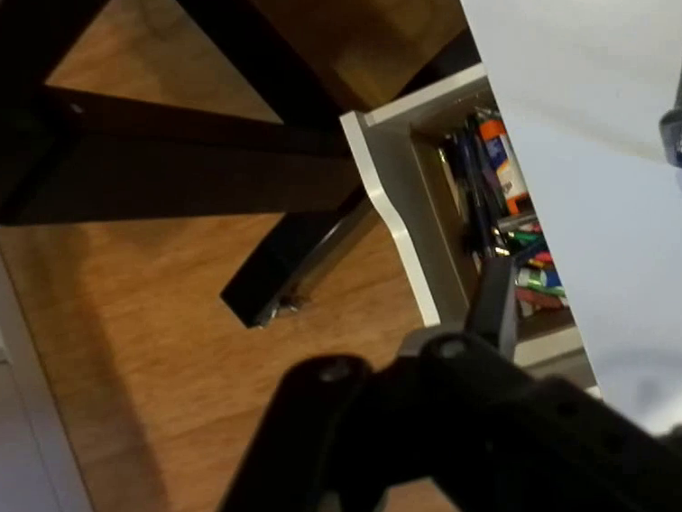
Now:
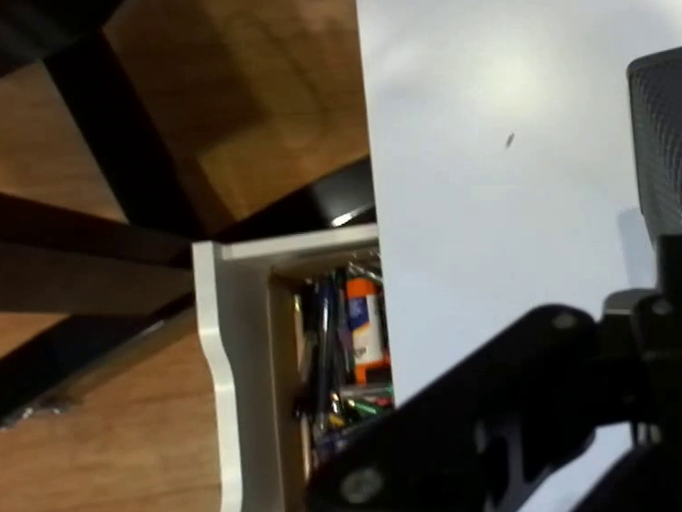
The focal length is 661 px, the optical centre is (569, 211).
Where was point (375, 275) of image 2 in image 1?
[497, 111]
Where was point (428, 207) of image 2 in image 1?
out of view
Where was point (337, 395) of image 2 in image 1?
[497, 229]
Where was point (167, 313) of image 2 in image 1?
[349, 207]
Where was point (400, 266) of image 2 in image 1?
[486, 27]
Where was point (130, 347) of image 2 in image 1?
[330, 242]
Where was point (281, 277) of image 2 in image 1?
[421, 134]
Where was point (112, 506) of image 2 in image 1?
hidden
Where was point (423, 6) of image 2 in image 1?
out of view
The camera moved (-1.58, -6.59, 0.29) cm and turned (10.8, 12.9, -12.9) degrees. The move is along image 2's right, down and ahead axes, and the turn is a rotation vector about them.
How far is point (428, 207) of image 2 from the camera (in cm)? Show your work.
Same point in image 1: out of view, so can't triangulate
Depth ≈ 30.0 cm
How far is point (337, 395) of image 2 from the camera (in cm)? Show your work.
Same point in image 1: (497, 229)
Lens distortion: small
With the camera's turn undone = (497, 229) rotated by (-10.8, -12.9, 12.9) degrees = (320, 324)
Parallax in y = 324 - 395 = -71 px
Pixels from centre = 324 - 211 = 113 px
Depth = (focal length * move down - pixels from centre * move ahead) / parallax = (661 * (-6.59) - 113 * 0.29) / (-71) = (-4355.99 - 32.77) / (-71) = -4388.76 / (-71) = 61.8 cm
